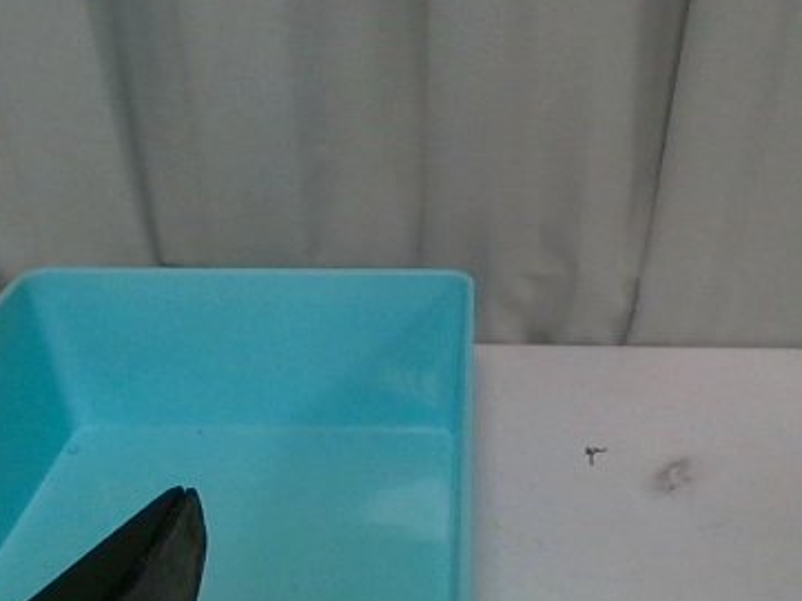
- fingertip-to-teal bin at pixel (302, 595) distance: 340 millimetres
